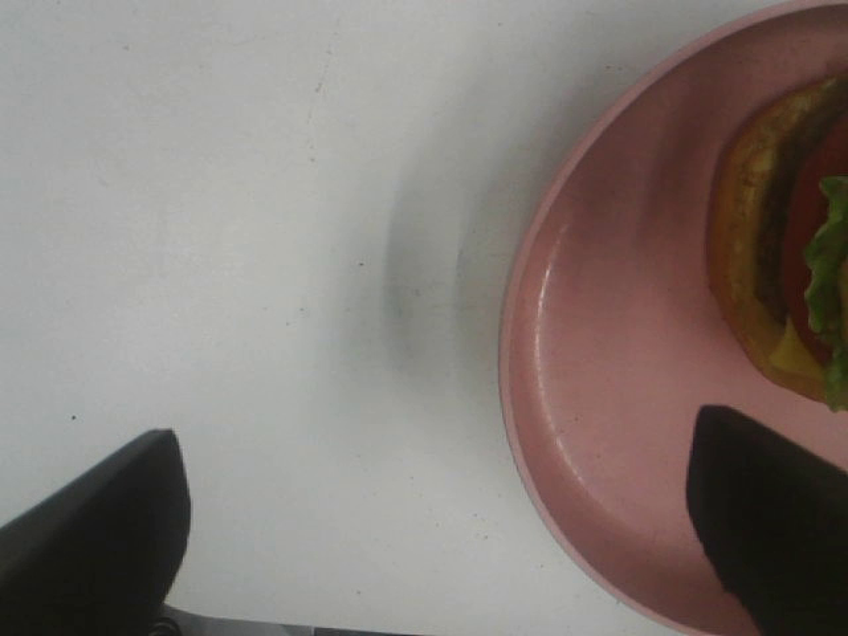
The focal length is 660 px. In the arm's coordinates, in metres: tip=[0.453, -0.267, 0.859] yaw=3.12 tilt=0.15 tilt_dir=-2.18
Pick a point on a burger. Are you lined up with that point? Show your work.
Burger: at (778, 206)
Spot straight below the gripper: (391, 311)
Error right in the image ≈ 0.108 m
Error up in the image ≈ 0.039 m
Image right, in the arm's axes = (cos(yaw), sin(yaw)) = (cos(3.12), sin(3.12)) = (-1.000, 0.022)
Image up, in the arm's axes = (-sin(yaw), cos(yaw)) = (-0.022, -1.000)
Move = error right × image right + error up × image up = 0.108 × (-1.000, 0.022) + 0.039 × (-0.022, -1.000) = (-0.109, -0.037) m
Target = tip + move = (0.453, -0.267) + (-0.109, -0.037) = (0.344, -0.304) m
Distance to move = √((-0.109)² + (-0.037)²) = 0.115 m
Lined up (within 0.02 m)? 0.115 ≥ 0.02, so no
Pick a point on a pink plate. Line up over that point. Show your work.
Pink plate: at (616, 343)
Spot straight below the gripper: (391, 311)
Error right in the image ≈ 0.078 m
Error up in the image ≈ -0.012 m
Image right, in the arm's axes = (cos(yaw), sin(yaw)) = (cos(3.12), sin(3.12)) = (-1.000, 0.022)
Image up, in the arm's axes = (-sin(yaw), cos(yaw)) = (-0.022, -1.000)
Move = error right × image right + error up × image up = 0.078 × (-1.000, 0.022) + (-0.012) × (-0.022, -1.000) = (-0.078, 0.014) m
Target = tip + move = (0.453, -0.267) + (-0.078, 0.014) = (0.375, -0.253) m
Distance to move = √((-0.078)² + 0.014²) = 0.079 m
Lined up before the move (within 0.02 m)? 0.079 ≥ 0.02, so no
